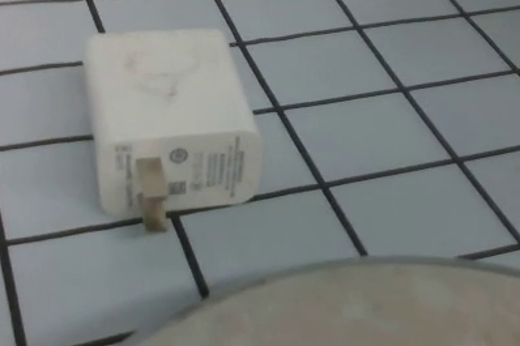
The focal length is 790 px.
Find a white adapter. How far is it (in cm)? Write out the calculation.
Position in the image: (178, 139)
Edges: (94, 136), (252, 117)
Apparent size = √((252 − 94)² + (136 − 117)²) = 159 px
Physical size ≈ 4.5 cm
Depth = focal length × physical size ÷ apparent size = 790 × 4.5 ÷ 159 = 22.4 cm
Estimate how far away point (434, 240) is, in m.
0.235
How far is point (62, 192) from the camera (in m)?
0.235
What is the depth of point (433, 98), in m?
0.292
